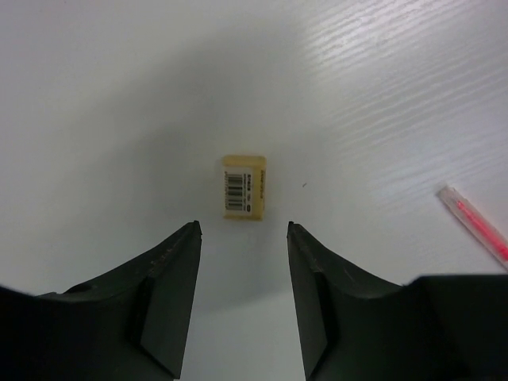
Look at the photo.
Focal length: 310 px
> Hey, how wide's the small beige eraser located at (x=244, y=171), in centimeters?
Around 2.0 cm.
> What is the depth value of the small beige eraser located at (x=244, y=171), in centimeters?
Around 15.9 cm.
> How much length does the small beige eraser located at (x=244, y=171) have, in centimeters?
Around 3.4 cm.
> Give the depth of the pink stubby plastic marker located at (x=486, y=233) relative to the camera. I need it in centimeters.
Around 16.9 cm.
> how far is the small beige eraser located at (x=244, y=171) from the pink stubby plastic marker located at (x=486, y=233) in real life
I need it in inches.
Around 5.4 in.
